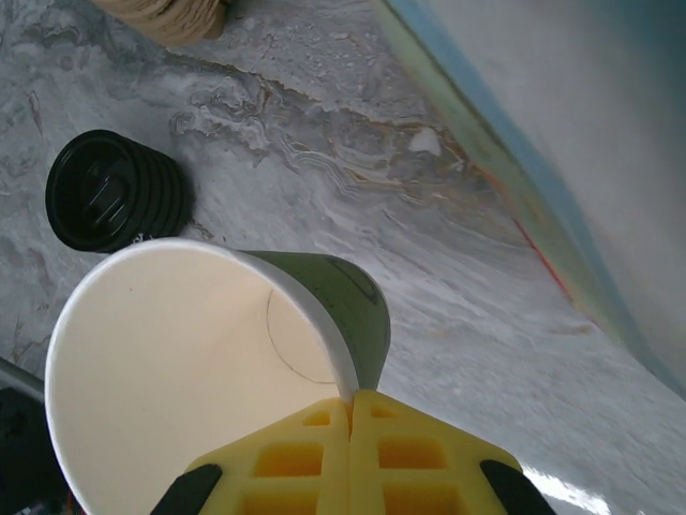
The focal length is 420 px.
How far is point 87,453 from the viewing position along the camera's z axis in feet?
0.37

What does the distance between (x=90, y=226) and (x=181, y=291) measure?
237 millimetres

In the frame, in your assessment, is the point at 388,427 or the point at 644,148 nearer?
the point at 388,427

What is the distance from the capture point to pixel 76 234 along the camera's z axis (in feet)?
1.02

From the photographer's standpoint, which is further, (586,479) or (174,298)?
(586,479)

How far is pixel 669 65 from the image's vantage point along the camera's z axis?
0.728 feet

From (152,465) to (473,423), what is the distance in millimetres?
204

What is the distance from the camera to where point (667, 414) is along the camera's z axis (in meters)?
0.23

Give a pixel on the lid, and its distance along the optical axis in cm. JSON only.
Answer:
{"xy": [113, 192], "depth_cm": 32.8}

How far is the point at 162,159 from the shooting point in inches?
12.84

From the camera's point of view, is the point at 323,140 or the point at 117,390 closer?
the point at 117,390

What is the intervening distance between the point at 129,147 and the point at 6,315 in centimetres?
28.2

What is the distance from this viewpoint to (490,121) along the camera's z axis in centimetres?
26.6

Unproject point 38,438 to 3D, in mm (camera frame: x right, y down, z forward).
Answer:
(-286, 168, 387)

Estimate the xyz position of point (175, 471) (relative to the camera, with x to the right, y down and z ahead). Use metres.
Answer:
(-0.052, 0.066, 0.128)

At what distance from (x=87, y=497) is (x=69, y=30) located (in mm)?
467

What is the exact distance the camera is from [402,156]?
0.29 meters

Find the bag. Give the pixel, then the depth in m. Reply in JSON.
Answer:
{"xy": [557, 138], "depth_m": 0.250}

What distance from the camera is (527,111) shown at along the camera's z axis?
25.7cm
